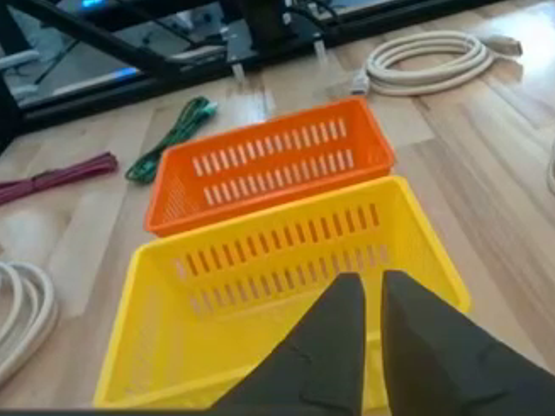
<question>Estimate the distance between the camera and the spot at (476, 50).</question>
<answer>0.53 m.</answer>
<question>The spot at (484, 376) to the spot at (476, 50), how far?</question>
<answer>0.53 m.</answer>
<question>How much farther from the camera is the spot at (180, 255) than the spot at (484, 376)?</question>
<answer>0.25 m.</answer>
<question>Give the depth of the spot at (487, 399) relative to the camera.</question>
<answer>0.06 m.</answer>
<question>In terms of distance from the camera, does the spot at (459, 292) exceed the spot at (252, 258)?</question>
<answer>No.</answer>
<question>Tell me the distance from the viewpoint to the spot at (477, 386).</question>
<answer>0.06 m.</answer>
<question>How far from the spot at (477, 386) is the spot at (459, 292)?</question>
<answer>0.16 m.</answer>
